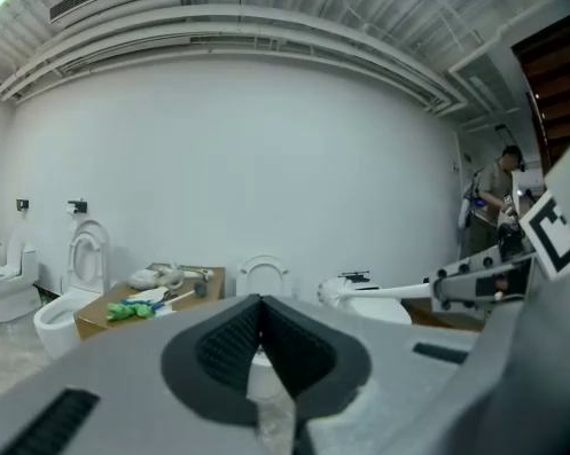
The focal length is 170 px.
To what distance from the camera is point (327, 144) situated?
138.5 cm

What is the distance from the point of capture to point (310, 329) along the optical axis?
72 mm

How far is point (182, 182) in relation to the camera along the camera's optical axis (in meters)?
1.14

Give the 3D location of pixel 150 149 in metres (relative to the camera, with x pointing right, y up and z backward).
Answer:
(-1.056, 0.607, -1.043)

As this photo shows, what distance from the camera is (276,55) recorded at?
1.12m

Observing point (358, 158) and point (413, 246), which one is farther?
point (413, 246)

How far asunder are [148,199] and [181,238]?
412 mm

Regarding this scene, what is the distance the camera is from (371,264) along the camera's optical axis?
1593mm

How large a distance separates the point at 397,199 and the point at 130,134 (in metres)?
2.56

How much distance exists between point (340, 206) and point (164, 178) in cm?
144.7

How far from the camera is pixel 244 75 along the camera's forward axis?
3.792ft

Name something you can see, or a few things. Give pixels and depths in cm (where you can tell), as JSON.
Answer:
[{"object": "brush", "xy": [376, 292]}, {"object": "toilet", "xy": [260, 274], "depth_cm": 111.1}]

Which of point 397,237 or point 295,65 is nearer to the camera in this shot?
point 295,65

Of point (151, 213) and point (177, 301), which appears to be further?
point (151, 213)

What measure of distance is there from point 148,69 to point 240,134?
1.19 metres

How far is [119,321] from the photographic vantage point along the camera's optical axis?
467 millimetres

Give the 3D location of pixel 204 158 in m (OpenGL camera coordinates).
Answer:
(-0.605, 0.521, -1.159)

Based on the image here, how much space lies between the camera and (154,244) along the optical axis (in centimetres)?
112.0
